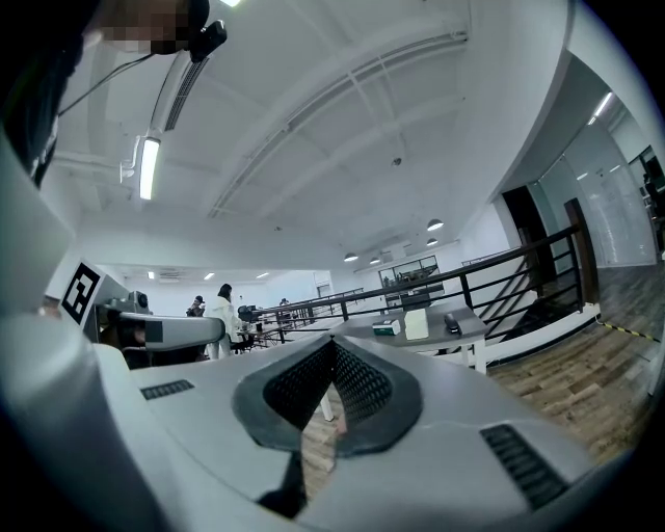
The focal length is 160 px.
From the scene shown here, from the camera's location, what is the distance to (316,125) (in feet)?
6.948

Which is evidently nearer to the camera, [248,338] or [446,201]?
[248,338]

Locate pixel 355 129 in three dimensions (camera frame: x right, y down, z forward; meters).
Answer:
(0.427, -2.366, 2.315)

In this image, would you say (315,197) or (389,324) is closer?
(389,324)

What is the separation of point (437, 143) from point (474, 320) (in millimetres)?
3953

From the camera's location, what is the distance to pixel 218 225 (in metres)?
3.558

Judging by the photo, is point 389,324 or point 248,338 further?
point 248,338

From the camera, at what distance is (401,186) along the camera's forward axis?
13.514ft

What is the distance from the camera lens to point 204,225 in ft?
10.789

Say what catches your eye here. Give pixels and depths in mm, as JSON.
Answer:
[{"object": "container", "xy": [418, 324], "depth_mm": 749}, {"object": "packet", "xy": [387, 326], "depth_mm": 930}]

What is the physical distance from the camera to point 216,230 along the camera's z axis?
3518 mm

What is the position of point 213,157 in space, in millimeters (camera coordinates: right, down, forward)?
(-1993, -1752, 1983)

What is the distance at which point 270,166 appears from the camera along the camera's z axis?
2766 millimetres

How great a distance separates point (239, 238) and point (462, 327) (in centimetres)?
474.6

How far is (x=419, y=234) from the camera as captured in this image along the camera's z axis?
250.18 inches

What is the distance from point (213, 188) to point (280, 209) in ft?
6.185

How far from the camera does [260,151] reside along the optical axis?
2053 mm

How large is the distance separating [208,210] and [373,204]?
4658 millimetres
